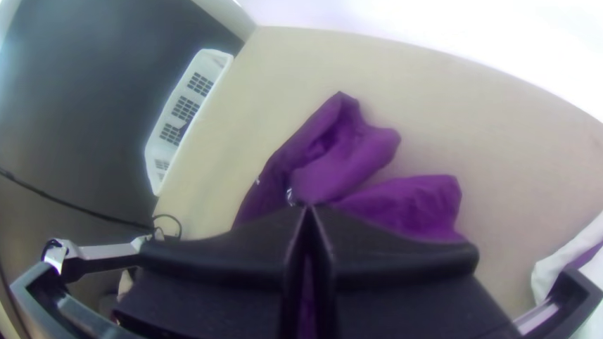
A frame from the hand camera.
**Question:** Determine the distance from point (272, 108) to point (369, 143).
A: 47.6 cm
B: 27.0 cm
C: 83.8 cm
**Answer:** B: 27.0 cm

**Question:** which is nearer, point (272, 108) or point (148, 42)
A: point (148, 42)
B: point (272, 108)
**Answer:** B: point (272, 108)

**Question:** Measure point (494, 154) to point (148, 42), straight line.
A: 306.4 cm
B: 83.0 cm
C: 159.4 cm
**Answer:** C: 159.4 cm

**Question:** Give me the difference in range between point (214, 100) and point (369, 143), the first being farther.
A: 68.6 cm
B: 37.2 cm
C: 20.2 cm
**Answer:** B: 37.2 cm

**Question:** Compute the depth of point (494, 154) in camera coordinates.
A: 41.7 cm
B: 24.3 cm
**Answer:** B: 24.3 cm

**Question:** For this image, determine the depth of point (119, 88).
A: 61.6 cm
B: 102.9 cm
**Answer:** B: 102.9 cm

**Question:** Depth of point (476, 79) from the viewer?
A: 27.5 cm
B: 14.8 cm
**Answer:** A: 27.5 cm

